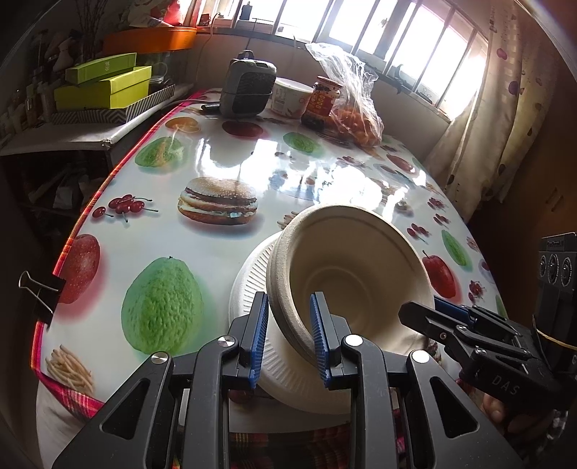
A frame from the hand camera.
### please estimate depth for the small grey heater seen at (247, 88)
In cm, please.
About 36.1 centimetres from the camera.

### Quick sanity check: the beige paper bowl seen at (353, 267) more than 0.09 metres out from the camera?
Yes.

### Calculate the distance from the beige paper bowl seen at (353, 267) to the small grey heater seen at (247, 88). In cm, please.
39.6 centimetres

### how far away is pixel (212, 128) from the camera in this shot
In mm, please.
359 millimetres.

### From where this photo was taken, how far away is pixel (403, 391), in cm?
Looks like 6.0 centimetres.

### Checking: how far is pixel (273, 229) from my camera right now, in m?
Estimated at 0.246 metres.

